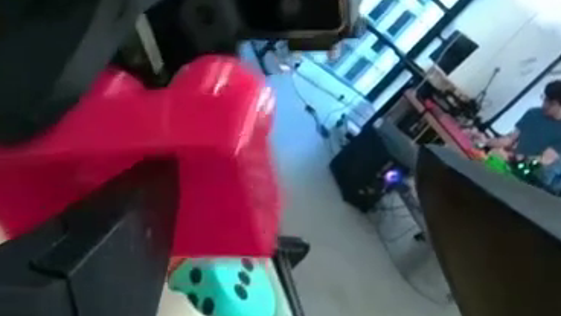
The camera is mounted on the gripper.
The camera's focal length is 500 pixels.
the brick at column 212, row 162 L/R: left
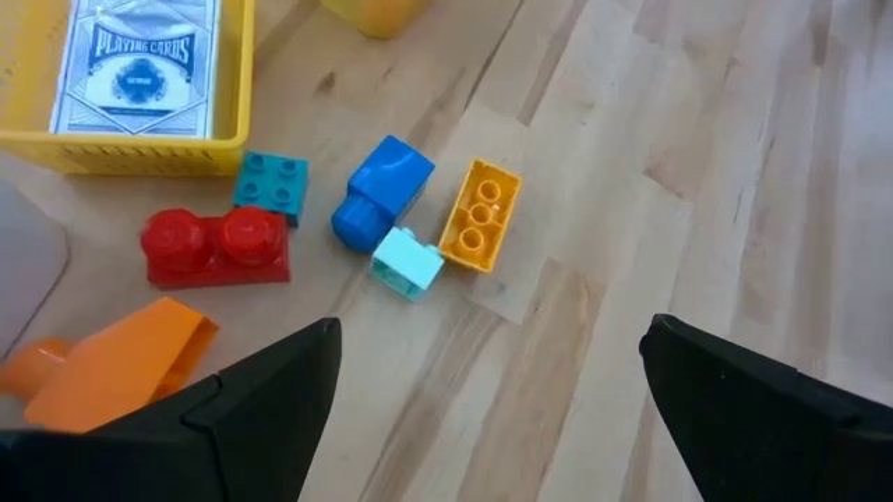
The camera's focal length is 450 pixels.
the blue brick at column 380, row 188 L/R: left
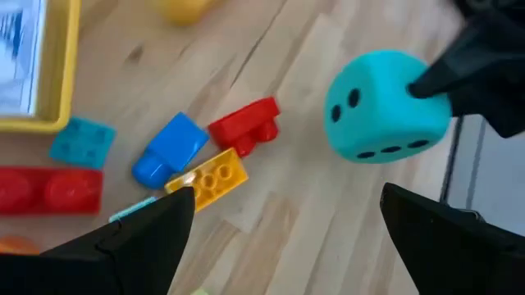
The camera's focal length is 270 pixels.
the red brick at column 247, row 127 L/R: left
